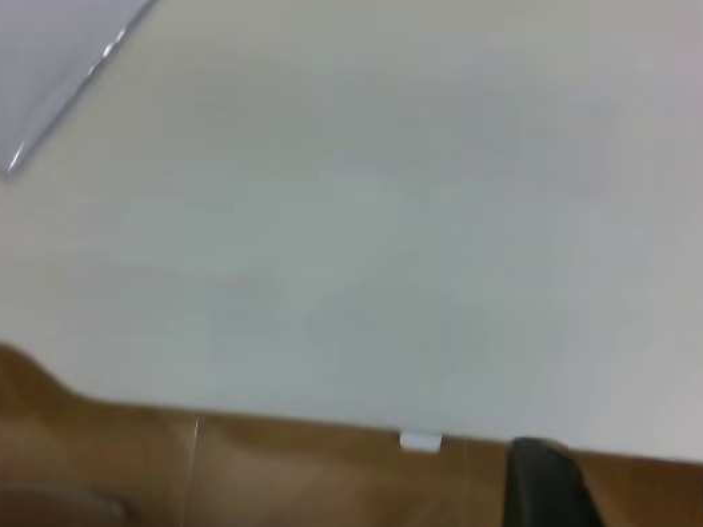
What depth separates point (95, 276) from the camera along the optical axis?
1.423 feet

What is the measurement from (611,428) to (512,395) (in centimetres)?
5.6

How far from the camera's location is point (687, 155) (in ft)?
1.566

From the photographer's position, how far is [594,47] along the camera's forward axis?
48.4 centimetres

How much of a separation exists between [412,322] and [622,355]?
116mm

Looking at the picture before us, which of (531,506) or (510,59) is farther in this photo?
(510,59)

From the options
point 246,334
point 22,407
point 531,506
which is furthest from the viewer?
point 22,407

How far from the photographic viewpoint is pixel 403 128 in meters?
0.465

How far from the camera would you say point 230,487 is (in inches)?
46.90

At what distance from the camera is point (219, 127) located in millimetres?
455

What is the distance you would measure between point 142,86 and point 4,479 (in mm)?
905

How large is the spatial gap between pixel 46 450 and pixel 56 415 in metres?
0.051

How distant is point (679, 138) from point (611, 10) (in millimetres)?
86

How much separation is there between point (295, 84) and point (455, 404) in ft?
0.658

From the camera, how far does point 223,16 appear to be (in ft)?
1.533

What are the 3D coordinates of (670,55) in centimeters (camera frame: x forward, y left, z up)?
(48.8, -18.7, 12.2)

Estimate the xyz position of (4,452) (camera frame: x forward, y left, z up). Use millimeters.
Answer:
(1170, 503, -275)

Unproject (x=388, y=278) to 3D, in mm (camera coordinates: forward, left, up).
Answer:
(448, -21, -8)

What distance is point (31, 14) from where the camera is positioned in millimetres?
456

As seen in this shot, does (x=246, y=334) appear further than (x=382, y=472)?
No

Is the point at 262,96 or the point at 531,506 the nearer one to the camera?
the point at 531,506

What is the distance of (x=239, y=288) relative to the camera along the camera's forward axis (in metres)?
0.440

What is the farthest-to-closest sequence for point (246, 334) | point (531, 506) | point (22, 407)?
point (22, 407), point (246, 334), point (531, 506)
